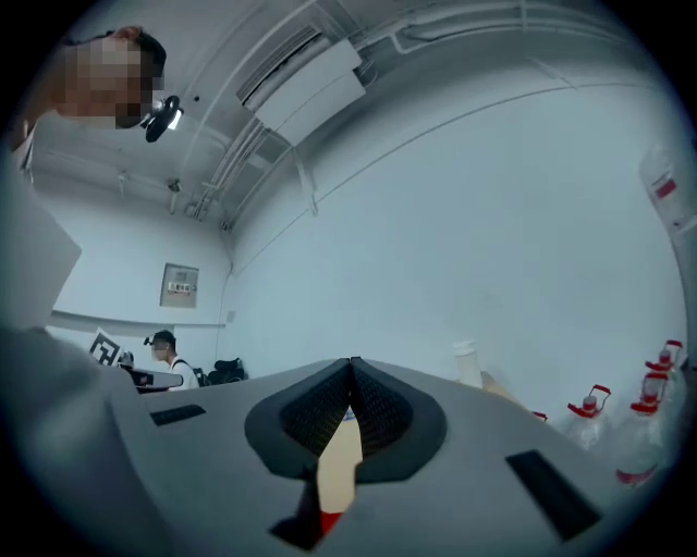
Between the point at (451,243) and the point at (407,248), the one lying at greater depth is the point at (407,248).
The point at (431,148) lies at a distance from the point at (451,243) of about 651 millimeters.
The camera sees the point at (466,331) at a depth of 627 millimeters.
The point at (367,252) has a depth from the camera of 961 millimeters.
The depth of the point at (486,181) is 638 millimeters.
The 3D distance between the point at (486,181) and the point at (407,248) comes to 567 millimeters.
